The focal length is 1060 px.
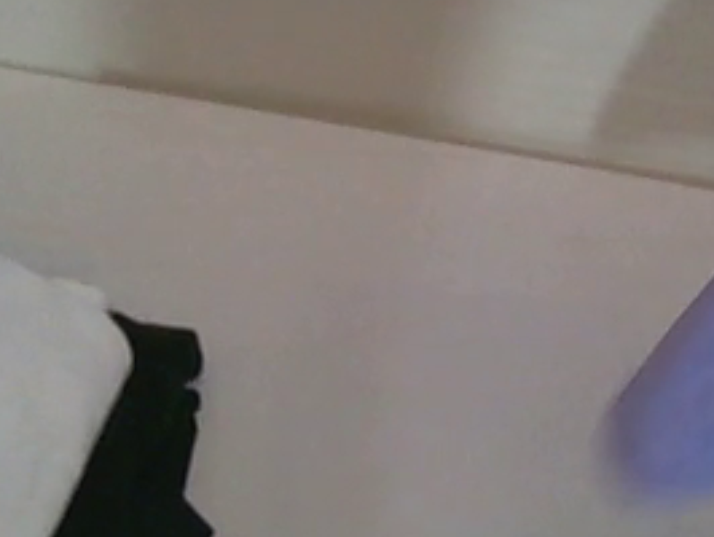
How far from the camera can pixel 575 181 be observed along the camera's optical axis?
608mm

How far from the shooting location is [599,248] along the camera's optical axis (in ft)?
1.858

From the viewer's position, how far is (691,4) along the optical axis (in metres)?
0.568

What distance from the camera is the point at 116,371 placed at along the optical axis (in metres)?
0.371

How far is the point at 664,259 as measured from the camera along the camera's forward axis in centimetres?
56.8

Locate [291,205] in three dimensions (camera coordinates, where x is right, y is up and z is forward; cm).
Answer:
(-3.2, 3.1, 55.1)

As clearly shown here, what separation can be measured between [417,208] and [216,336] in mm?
145

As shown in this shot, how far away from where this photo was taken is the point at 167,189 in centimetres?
54.5

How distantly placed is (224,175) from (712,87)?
0.925ft

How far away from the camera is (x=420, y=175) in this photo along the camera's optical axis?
0.587 m

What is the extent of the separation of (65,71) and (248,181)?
4.96 inches

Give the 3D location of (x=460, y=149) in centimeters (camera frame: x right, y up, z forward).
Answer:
(6.0, 6.9, 61.4)

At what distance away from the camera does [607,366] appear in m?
0.498

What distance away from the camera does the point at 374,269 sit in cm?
52.4

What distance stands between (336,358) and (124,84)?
0.225 meters

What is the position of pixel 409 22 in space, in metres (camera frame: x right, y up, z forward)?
(0.029, 0.132, 0.581)

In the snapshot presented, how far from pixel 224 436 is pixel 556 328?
0.572ft

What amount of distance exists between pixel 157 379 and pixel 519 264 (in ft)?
0.708

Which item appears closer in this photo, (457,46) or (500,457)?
(500,457)
